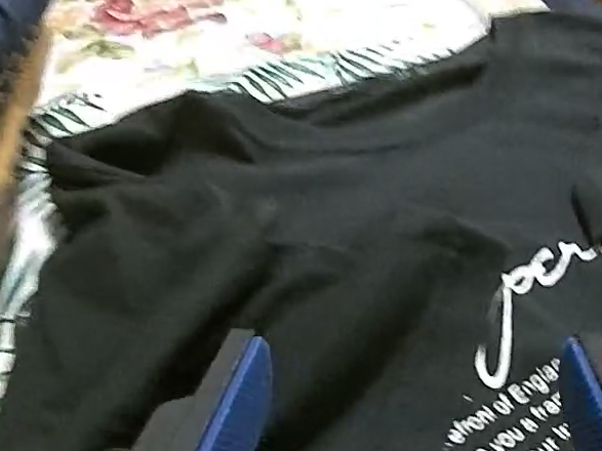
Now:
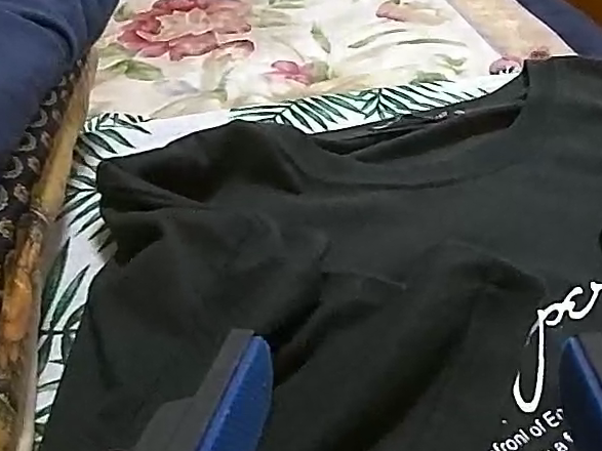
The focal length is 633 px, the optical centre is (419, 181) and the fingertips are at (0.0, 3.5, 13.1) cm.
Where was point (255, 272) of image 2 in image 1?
[202, 247]
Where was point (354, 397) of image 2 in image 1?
[304, 375]
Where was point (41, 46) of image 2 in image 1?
out of view
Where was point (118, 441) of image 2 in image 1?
[79, 433]
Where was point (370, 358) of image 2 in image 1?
[326, 333]
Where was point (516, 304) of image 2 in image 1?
[479, 270]
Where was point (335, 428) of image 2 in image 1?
[288, 410]
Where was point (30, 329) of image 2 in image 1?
out of view
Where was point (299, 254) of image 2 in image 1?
[246, 226]
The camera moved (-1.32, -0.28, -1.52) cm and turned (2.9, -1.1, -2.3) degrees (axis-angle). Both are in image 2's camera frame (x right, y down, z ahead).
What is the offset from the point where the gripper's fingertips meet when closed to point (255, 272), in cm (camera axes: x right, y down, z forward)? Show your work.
Match in image 1: (202, 247)
Lens distortion: too large to triangulate
Depth by eye: about 23.1 cm
Right of the camera: about -6.2 cm
Down from the camera: about 3.4 cm
Offset = (right, down, depth) - fingertips = (-6.2, 3.4, 23.1) - (0.0, 3.5, 13.1) = (-6.2, -0.1, 10.0) cm
Between the fingers? no
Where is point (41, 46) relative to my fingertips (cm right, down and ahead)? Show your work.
Match in image 1: out of view, so can't triangulate
Depth by eye: about 22.8 cm
Right of the camera: about -15.9 cm
Down from the camera: about -5.7 cm
Offset = (right, down, depth) - fingertips = (-15.9, -5.7, 22.8) - (0.0, 3.5, 13.1) = (-15.9, -9.2, 9.7) cm
Between the fingers? no
